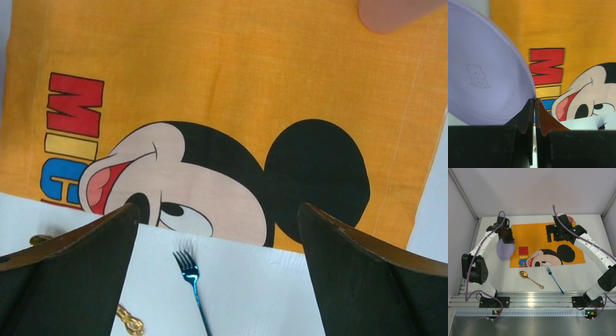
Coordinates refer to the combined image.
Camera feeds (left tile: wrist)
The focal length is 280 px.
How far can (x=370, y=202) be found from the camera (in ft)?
1.147

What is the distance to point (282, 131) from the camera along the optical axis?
34.7 centimetres

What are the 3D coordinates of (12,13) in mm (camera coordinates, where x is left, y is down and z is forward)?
(278, -206, 357)

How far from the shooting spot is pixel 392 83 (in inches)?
13.03

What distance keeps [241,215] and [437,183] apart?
252mm

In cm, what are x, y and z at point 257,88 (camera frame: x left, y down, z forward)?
(-4.2, -10.2, 34.3)

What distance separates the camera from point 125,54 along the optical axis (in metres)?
0.350

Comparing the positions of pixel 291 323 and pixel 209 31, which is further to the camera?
pixel 291 323

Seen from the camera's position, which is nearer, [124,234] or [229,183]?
[124,234]

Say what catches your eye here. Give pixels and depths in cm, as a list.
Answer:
- fork (190, 274): 38.1 cm

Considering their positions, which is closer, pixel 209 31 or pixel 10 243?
pixel 209 31

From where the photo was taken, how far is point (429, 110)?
0.332 meters

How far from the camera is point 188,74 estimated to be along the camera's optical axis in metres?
0.346

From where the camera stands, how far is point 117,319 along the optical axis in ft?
1.303

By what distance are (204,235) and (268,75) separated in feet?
0.730

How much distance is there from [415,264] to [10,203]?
0.476 m

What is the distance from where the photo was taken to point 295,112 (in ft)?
1.128

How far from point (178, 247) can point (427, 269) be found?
1.114ft
